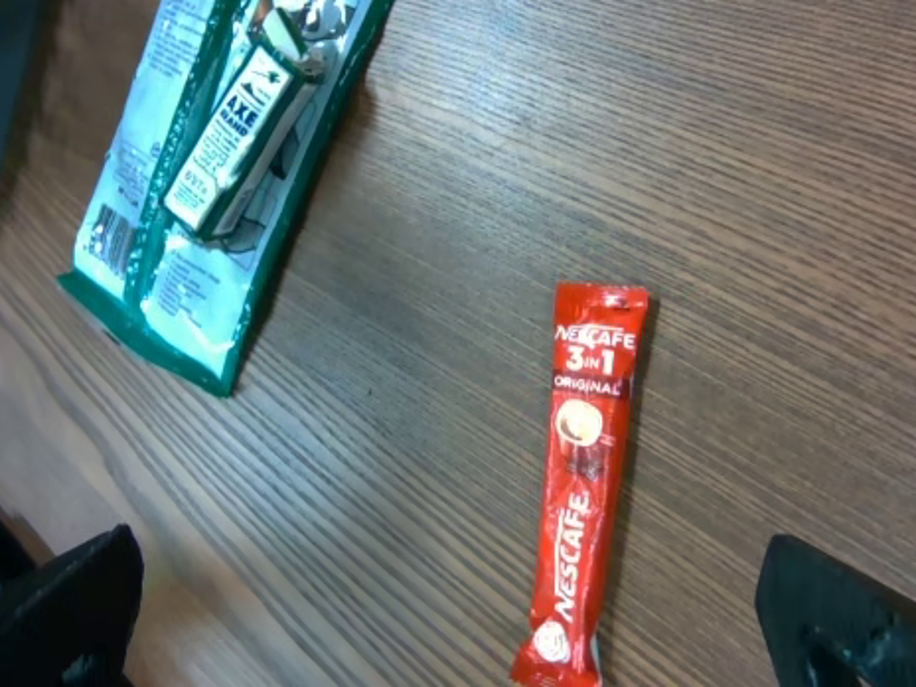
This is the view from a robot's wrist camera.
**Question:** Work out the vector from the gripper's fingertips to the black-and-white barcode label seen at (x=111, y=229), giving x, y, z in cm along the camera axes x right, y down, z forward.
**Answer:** [-18.5, -9.0, 25.4]

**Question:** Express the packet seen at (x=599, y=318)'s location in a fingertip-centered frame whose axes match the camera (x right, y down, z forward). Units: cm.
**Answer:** [5.4, -3.9, 13.4]

